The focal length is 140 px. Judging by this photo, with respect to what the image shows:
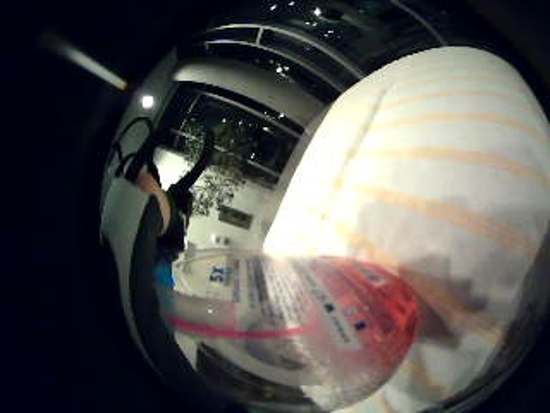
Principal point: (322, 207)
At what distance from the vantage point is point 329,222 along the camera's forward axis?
22.3 cm

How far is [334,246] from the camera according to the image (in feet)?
0.63

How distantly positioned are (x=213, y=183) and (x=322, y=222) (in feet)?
5.37

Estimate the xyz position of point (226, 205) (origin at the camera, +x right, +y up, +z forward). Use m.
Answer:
(-1.113, 0.030, 1.382)

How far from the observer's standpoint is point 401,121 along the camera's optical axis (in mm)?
167

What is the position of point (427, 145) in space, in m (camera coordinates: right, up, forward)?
(0.120, 0.072, 0.121)

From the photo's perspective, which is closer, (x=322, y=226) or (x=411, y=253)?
(x=411, y=253)

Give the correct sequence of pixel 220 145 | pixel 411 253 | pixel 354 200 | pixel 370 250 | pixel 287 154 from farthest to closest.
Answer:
pixel 287 154
pixel 220 145
pixel 354 200
pixel 370 250
pixel 411 253

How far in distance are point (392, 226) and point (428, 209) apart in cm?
4.1

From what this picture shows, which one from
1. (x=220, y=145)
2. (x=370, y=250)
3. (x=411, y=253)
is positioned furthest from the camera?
(x=220, y=145)

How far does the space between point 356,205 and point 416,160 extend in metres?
0.10

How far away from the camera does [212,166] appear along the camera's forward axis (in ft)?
3.98

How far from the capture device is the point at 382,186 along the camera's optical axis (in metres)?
0.16

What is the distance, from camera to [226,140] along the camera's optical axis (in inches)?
46.43

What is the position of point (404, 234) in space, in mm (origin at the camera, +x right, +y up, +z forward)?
(77, -25, 116)

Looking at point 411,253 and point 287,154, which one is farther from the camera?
point 287,154

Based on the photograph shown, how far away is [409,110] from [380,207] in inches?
6.54

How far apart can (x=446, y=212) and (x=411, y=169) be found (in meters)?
0.07

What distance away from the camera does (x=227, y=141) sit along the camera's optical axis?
1196 millimetres

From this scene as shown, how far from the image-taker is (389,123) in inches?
7.42

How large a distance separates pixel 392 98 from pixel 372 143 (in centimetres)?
12.5

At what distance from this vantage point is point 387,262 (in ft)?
0.39
